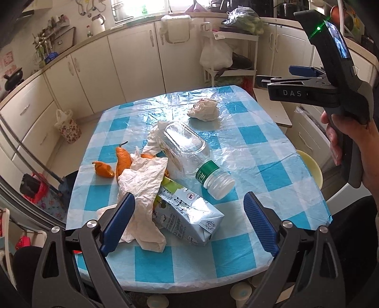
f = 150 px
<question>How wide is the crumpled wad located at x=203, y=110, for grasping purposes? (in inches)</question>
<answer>approximately 2.9 inches</answer>
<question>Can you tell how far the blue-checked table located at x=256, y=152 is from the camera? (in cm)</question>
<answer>approximately 27.5 centimetres</answer>
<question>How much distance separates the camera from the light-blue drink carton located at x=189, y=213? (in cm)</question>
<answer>approximately 16.7 centimetres</answer>
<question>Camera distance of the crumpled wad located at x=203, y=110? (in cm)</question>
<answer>approximately 33.2 centimetres</answer>
